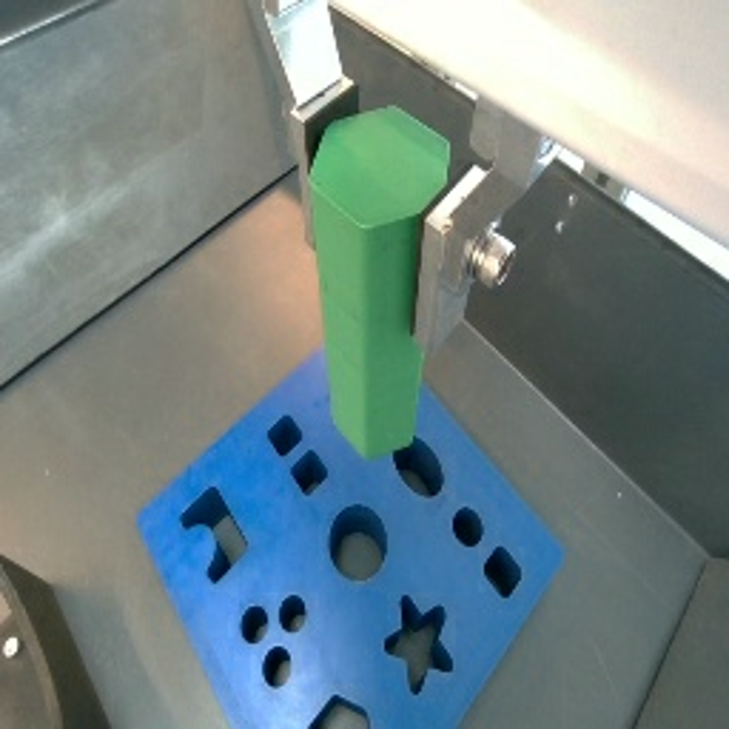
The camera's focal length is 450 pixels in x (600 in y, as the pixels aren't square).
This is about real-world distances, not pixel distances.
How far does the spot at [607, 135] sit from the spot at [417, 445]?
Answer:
12.2 inches
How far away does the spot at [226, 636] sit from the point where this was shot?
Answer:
11.7 inches
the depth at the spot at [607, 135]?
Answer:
2.8 inches
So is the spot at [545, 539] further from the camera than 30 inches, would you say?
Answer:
no
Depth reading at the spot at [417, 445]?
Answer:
14.6 inches
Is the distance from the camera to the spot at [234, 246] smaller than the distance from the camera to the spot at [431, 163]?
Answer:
no
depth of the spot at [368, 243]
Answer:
4.4 inches
